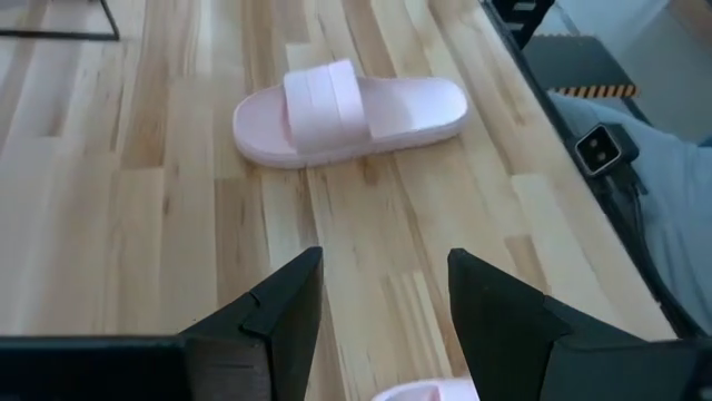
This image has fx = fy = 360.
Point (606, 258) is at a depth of 36.9 centimetres.
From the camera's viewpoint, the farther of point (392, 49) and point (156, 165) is point (392, 49).
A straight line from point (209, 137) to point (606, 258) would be 42.6 centimetres long.
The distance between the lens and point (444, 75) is 47.2 centimetres.
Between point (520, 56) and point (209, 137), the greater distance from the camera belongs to point (520, 56).
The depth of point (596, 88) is 201.9 centimetres.
